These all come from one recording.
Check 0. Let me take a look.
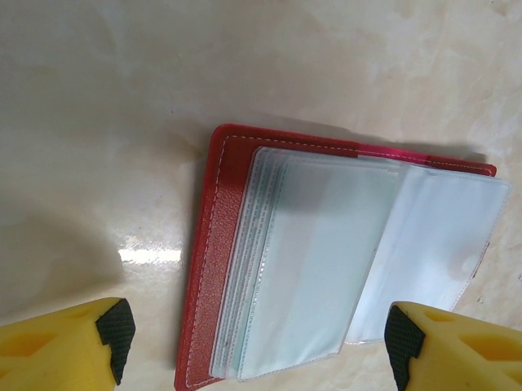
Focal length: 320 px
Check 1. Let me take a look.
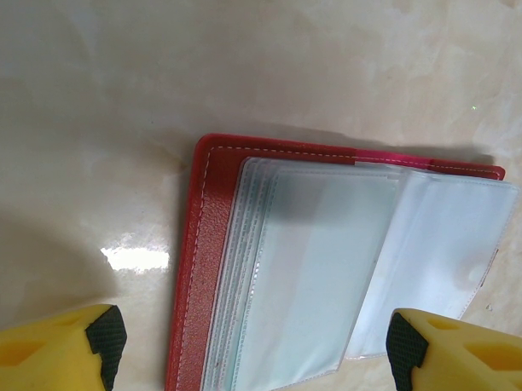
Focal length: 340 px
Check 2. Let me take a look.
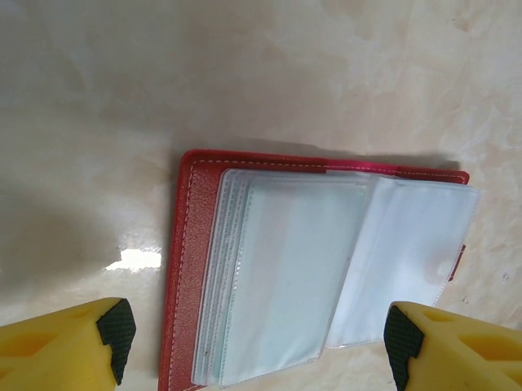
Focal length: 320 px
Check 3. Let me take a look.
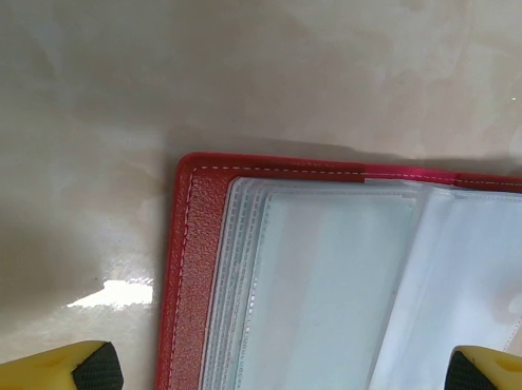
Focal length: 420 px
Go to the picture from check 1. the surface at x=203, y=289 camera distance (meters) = 0.107
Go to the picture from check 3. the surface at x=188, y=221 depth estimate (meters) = 0.106
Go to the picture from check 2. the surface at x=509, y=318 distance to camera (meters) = 0.305
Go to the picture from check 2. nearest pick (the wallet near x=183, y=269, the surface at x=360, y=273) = wallet near x=183, y=269
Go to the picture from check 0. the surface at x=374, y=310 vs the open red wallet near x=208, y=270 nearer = open red wallet near x=208, y=270
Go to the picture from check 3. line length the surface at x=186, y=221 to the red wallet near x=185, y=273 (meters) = 0.015
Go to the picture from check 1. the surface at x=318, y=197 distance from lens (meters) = 0.107
